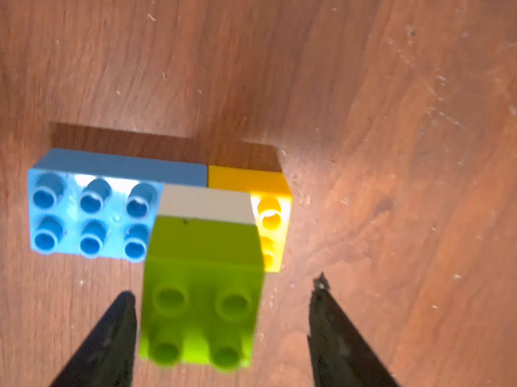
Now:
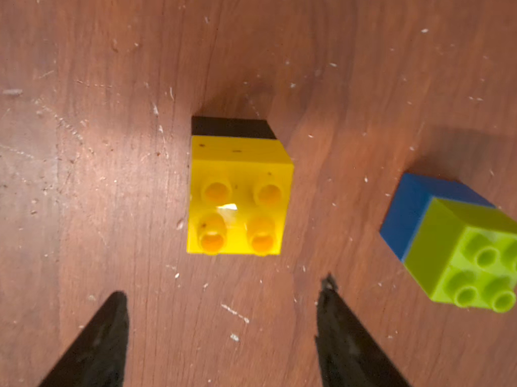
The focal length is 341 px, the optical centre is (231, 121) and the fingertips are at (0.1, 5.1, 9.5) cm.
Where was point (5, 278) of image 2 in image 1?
[387, 248]
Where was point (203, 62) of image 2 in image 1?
out of view
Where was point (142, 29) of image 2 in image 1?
out of view
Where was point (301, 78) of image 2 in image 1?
out of view
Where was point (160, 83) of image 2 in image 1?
out of view
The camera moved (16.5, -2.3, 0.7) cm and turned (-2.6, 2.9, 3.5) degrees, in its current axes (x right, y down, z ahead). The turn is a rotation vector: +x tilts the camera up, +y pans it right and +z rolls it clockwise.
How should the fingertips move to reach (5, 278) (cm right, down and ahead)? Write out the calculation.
Same point in image 1: (387, 248)
Lens distortion: small
Without the rotation = (387, 248) rotated by (2.6, -2.9, -3.5) degrees = (371, 219)
Parallax in x = 371 - 5 = 366 px
Pixels from centre = 371 - 231 = 140 px
Depth = (focal length · move right - pixels from centre · move ahead) / parallax = (341 · 16.5 - 140 · 0.7) / 366 = (5626.5 - 98) / 366 = 5528.5 / 366 = 15.1 cm
Right of the camera ≈ -10.0 cm
Down from the camera ≈ 6.5 cm
Offset = (right, down, depth) - fingertips = (-10.0, 6.5, 15.1) - (0.1, 5.1, 9.5) = (-10.1, 1.4, 5.6) cm
Between the fingers? no
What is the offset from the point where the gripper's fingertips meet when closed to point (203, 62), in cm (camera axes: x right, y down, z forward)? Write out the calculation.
Same point in image 1: out of view, so can't triangulate
Estimated depth ≈ 12.9 cm
Right of the camera = (x - centre x) · depth / focal length = (203 - 231) · 12.9 / 341 = -1.1 cm
Down from the camera = (y - centre y) · depth / focal length = (62 - 121) · 12.9 / 341 = -2.2 cm
Offset = (right, down, depth) - fingertips = (-1.1, -2.2, 12.9) - (0.1, 5.1, 9.5) = (-1.2, -7.3, 3.4) cm
Between the fingers? no
